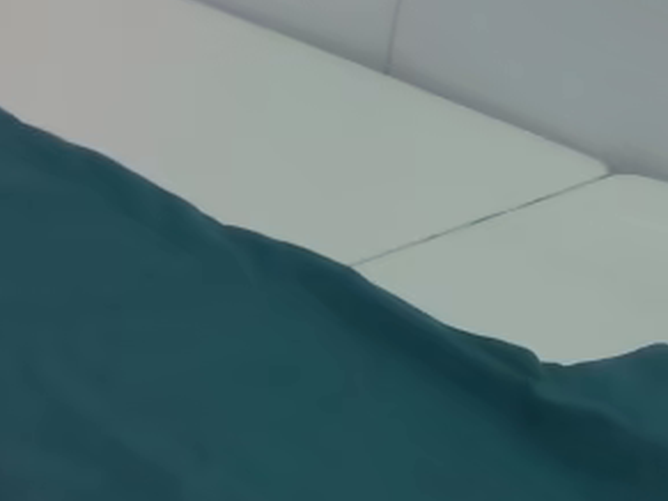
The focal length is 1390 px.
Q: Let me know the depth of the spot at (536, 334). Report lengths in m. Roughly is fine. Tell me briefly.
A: The distance between the lens and the spot at (536, 334) is 0.60 meters.
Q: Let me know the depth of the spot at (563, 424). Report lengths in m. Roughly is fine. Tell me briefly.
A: The distance between the lens and the spot at (563, 424) is 0.51 meters.
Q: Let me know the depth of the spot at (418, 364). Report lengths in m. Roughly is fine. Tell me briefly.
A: The distance between the lens and the spot at (418, 364) is 0.55 meters.
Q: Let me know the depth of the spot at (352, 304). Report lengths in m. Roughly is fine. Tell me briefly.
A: The distance between the lens and the spot at (352, 304) is 0.58 meters.
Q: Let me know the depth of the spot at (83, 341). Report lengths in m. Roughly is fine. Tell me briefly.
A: The distance between the lens and the spot at (83, 341) is 0.52 meters.
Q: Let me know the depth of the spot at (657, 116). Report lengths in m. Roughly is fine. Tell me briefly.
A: The distance between the lens and the spot at (657, 116) is 0.86 meters.
